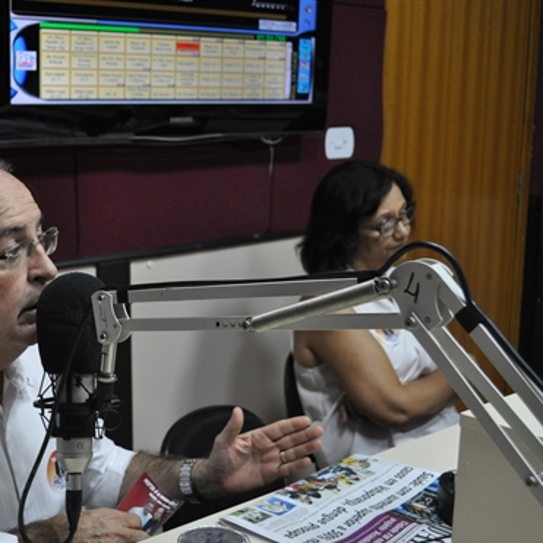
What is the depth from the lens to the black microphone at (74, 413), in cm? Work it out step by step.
Opposite edges: (77, 271), (70, 521)
True span parallel to the image plane: about 29.2 cm
Apparent span = sqrt((77 - 70)^2 + (521 - 271)^2) = 250 px
Focal length: about 910 px
Depth = focal length * true span / apparent span = 910 * 29.2 / 250 = 106.3 cm
